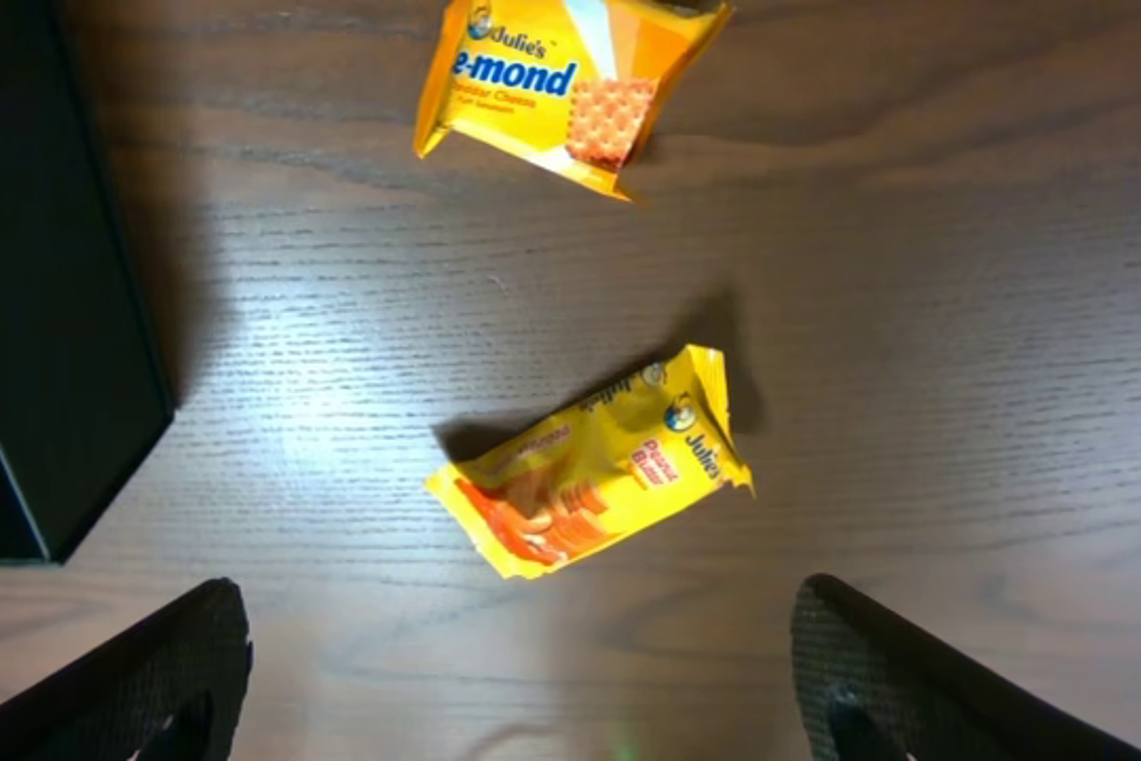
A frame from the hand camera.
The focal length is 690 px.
**Question:** If the goal is to get the box located at (5, 402) nearer the photo's vertical midline, should I tap its right or left side?
[A] left [B] right
**Answer:** A

**Question:** If you convert top-origin pixel y to y-up coordinates using y' = height - y, which has the larger y', the yellow-and-red packet located at (554, 70) or the yellow snack packet located at (626, 455)?
[A] the yellow-and-red packet [B] the yellow snack packet
**Answer:** A

